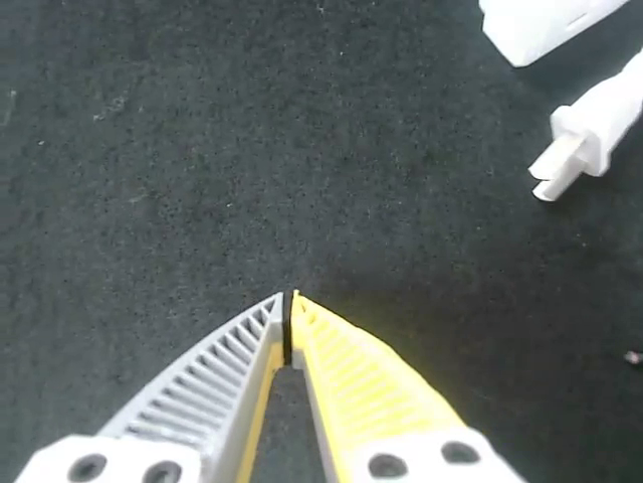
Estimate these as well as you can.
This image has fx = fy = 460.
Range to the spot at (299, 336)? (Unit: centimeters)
11.5 cm

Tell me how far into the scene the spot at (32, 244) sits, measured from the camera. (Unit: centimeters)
16.0 cm

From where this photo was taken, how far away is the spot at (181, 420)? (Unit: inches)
3.3 in

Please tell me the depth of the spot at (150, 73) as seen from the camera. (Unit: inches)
6.5 in

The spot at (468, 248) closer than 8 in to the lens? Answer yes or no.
Yes

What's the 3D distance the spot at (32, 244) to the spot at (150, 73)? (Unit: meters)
0.072 m

